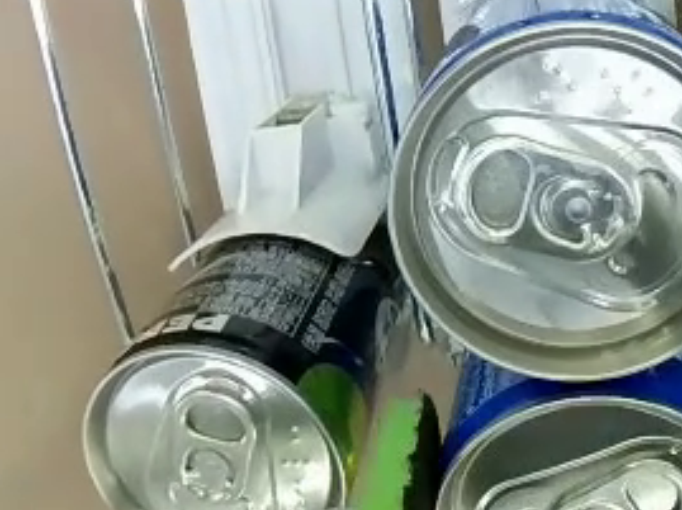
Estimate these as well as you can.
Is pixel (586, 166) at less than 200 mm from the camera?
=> Yes.
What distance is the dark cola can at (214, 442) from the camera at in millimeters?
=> 167
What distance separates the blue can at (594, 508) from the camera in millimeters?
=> 131
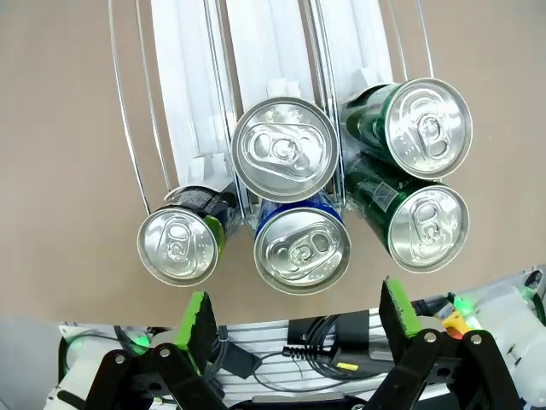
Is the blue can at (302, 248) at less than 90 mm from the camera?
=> No.
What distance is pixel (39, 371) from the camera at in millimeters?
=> 1053
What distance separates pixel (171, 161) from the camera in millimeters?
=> 289
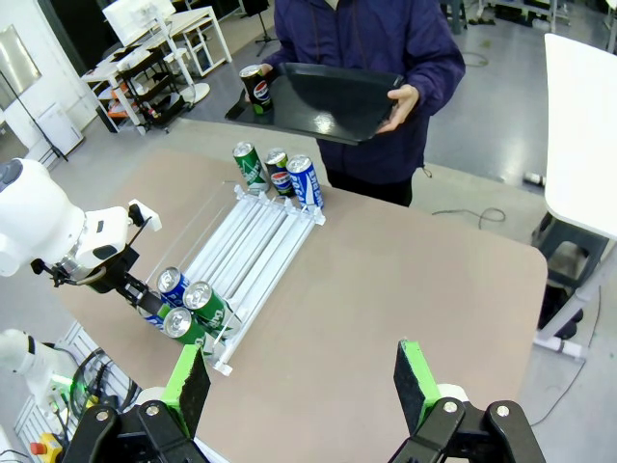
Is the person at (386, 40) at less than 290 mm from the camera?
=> No.
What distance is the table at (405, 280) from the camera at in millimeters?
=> 617
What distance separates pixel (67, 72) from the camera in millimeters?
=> 3020
